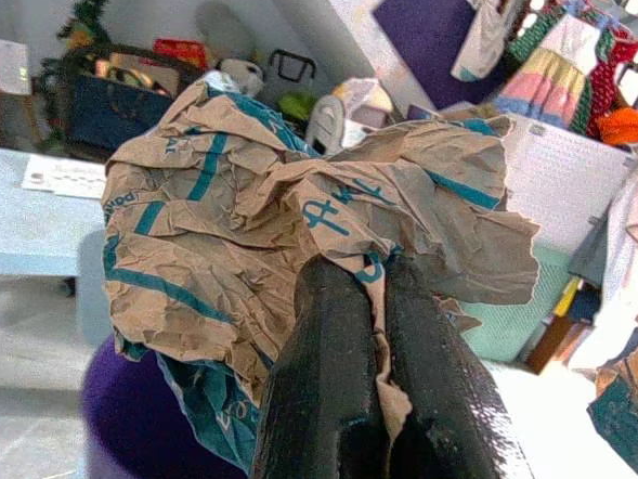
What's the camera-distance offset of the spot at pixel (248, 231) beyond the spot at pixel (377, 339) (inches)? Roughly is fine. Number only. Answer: 2
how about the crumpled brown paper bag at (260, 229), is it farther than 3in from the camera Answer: yes
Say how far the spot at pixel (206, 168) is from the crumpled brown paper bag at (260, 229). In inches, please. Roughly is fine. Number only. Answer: 1
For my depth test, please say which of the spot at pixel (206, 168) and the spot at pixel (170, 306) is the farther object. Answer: spot at pixel (206, 168)
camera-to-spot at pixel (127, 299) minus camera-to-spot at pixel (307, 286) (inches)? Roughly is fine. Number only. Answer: 1
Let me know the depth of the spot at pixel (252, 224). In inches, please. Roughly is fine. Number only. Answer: 5
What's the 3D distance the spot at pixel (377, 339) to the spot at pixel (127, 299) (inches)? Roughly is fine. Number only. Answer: 3
